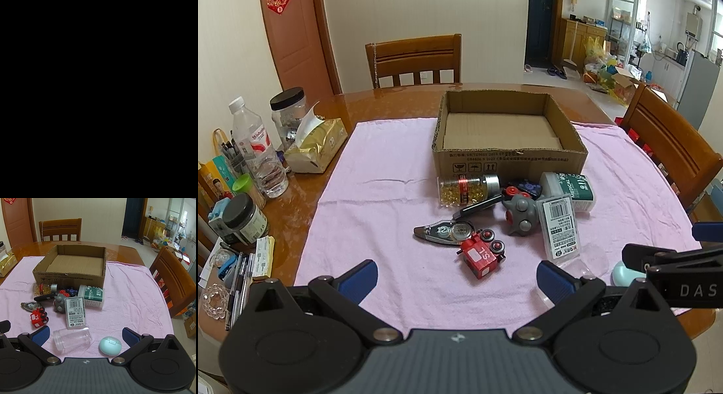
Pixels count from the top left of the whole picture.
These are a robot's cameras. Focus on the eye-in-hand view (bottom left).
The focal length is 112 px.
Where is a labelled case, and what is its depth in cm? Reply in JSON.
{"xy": [75, 313], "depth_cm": 30.6}
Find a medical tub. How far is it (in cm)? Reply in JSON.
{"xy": [92, 296], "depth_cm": 33.5}
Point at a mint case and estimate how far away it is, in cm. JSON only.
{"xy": [110, 346], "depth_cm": 26.1}
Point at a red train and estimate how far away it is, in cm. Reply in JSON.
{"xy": [39, 317], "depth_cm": 29.7}
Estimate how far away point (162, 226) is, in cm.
238.9
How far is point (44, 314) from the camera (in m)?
0.304
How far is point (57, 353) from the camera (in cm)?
26.3
